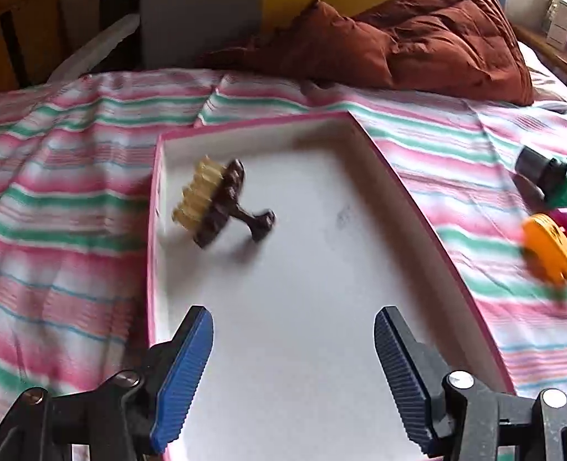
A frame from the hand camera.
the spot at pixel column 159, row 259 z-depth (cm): 22.5
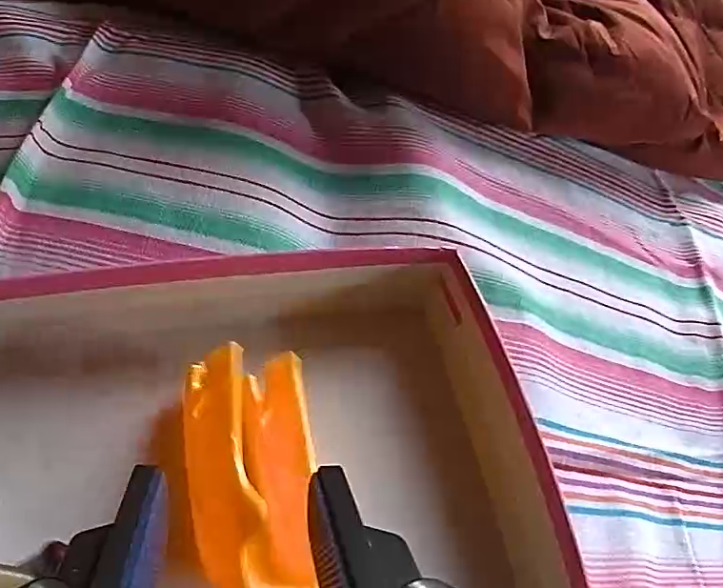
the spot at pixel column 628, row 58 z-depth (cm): 30.0
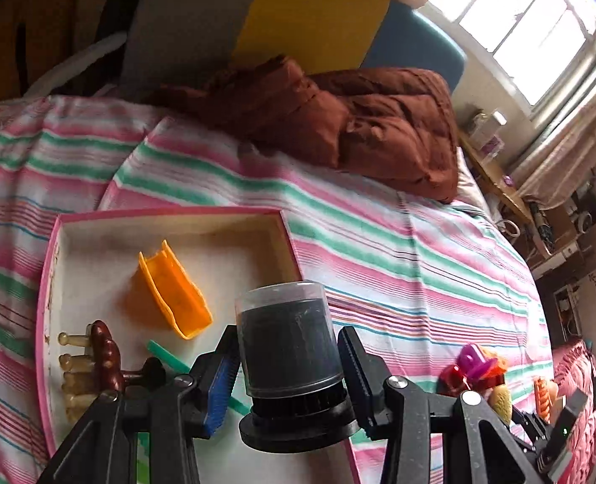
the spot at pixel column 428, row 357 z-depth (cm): 23.2
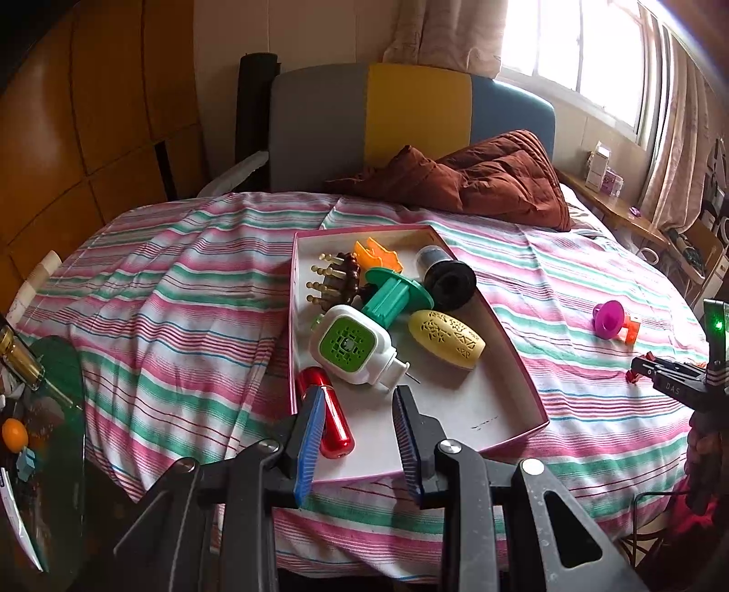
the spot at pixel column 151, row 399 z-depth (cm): 20.6
